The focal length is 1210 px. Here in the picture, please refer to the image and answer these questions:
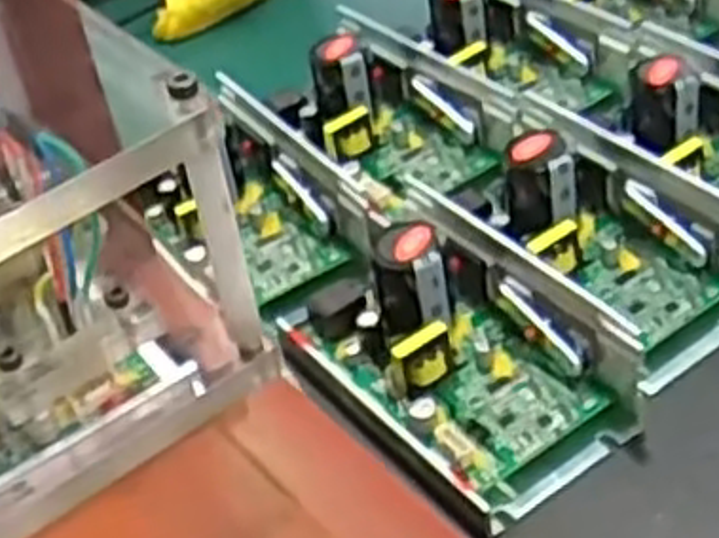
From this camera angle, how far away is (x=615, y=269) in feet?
1.60

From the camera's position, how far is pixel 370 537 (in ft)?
1.06

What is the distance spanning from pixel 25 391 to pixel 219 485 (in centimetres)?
5.9

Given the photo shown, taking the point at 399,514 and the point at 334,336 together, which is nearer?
the point at 399,514

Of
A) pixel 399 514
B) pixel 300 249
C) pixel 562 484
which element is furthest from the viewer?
pixel 300 249

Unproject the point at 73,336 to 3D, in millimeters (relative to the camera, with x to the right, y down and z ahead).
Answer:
(-78, 18, 327)

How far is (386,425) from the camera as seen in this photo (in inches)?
17.66

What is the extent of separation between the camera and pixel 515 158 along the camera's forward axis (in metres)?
0.48

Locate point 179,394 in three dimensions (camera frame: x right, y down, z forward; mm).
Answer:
(-51, 36, 345)

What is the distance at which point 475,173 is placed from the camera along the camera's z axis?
54.8cm

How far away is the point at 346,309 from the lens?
0.47 m

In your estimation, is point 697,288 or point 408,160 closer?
point 697,288

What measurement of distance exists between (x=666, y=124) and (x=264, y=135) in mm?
177

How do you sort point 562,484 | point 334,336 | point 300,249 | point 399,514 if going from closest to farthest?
point 399,514 < point 562,484 < point 334,336 < point 300,249

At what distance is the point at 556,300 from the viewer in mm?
441

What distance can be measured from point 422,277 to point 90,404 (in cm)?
15.0

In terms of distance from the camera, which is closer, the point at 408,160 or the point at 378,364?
the point at 378,364

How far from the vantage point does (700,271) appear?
0.48 metres

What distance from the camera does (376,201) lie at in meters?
0.54

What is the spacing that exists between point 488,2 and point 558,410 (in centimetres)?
25.6

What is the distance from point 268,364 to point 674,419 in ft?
0.61

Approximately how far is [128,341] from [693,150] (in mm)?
272

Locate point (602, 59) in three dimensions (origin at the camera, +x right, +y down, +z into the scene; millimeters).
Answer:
(117, -101, 585)
